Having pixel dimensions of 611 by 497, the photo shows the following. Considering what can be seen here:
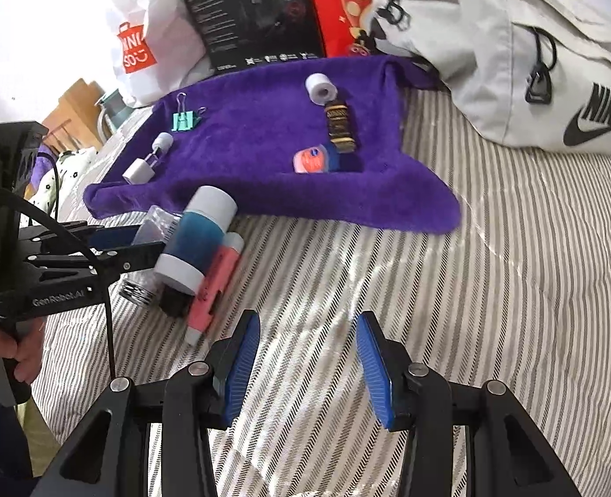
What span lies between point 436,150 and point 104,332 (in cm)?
35.0

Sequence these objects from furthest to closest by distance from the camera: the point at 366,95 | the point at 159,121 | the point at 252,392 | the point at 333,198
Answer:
the point at 159,121, the point at 366,95, the point at 333,198, the point at 252,392

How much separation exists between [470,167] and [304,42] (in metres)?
0.295

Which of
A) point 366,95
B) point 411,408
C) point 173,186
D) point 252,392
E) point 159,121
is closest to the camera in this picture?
point 411,408

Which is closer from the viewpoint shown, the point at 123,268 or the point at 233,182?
the point at 123,268

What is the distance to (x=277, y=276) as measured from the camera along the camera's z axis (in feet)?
0.608

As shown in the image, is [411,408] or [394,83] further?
[394,83]

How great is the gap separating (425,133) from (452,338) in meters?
0.185

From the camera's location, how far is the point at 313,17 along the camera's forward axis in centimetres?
26.9

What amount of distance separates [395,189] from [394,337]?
90 millimetres

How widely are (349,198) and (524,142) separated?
0.597 feet

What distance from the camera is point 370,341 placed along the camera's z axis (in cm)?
9.5

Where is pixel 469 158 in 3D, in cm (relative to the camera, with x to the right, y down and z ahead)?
(14.5, -8.0, 19.8)

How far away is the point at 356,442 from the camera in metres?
0.122

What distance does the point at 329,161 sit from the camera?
196mm

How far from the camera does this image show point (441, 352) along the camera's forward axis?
13.6 cm

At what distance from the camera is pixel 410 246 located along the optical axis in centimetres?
17.3

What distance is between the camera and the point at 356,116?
24.6 centimetres

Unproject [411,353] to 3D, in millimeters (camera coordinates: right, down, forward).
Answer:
(61, 61, 140)

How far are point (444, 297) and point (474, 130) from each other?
182 millimetres

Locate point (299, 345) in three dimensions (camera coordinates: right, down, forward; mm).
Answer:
(-3, 59, 159)

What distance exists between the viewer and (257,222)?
0.212 meters
